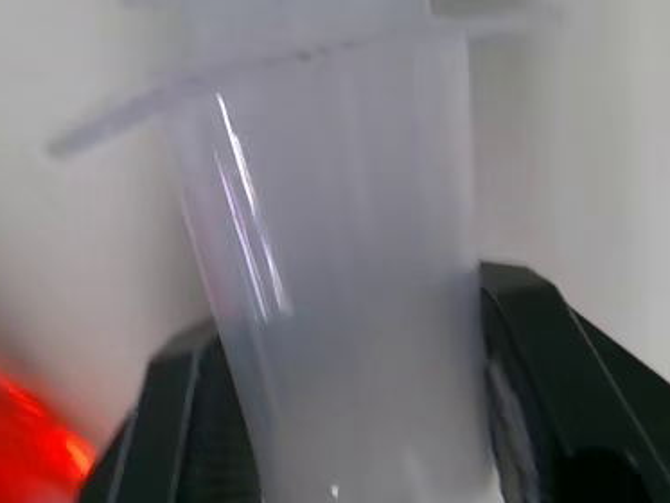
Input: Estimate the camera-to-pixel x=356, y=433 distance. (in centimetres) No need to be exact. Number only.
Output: 8
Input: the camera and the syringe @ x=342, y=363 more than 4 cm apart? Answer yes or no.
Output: Yes
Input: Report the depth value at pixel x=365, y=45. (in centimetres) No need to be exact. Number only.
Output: 7
